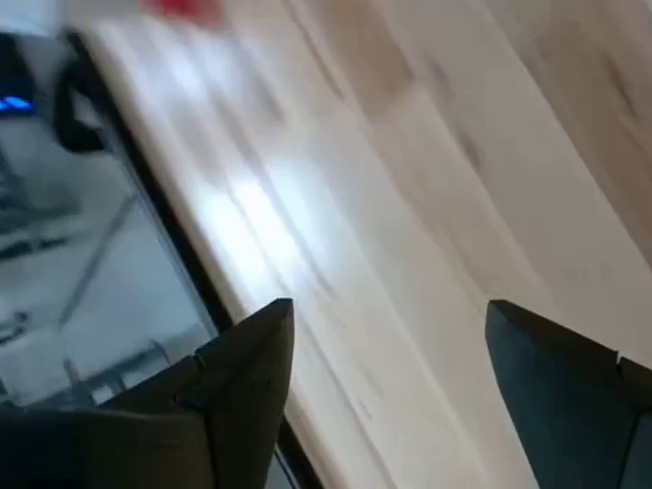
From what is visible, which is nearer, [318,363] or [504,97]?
[504,97]

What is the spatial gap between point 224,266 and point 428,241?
0.213m

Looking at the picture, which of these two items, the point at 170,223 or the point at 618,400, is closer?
the point at 618,400

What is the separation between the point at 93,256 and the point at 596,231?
3513 millimetres

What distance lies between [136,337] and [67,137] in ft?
9.698

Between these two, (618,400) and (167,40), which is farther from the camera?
(167,40)

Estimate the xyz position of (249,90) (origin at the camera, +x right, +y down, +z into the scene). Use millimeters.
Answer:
(-52, -105, 303)

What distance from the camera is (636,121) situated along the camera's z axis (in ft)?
0.515

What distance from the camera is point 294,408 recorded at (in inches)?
15.07

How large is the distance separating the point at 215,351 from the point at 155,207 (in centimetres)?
37.3

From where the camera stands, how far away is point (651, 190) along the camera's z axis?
16.0cm

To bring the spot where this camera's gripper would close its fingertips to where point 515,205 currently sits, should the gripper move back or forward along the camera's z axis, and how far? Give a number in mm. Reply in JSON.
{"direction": "forward", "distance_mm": 90}

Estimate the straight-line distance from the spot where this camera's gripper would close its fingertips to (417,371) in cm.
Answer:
17.7

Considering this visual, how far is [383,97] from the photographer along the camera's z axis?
9.12 inches

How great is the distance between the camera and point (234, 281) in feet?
1.278

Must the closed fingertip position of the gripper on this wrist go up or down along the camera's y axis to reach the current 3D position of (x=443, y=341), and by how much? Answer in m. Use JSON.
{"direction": "down", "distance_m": 0.036}

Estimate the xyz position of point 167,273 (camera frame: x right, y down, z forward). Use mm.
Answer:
(-876, 164, 2513)

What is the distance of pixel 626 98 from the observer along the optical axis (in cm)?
15.7

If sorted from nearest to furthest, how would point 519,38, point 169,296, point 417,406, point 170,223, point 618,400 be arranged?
point 618,400 → point 519,38 → point 417,406 → point 170,223 → point 169,296

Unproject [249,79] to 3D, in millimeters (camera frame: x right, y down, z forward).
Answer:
(-51, -111, 300)

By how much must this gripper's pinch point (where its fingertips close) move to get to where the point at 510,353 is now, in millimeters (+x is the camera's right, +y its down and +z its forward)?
(21, 3, -17)

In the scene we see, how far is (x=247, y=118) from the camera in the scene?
0.313m

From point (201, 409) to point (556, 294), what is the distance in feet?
0.609

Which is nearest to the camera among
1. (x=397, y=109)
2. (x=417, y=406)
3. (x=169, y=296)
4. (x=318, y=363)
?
(x=397, y=109)

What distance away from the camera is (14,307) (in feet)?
12.991

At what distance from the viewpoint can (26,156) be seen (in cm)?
323.2

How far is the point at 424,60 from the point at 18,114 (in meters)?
3.537
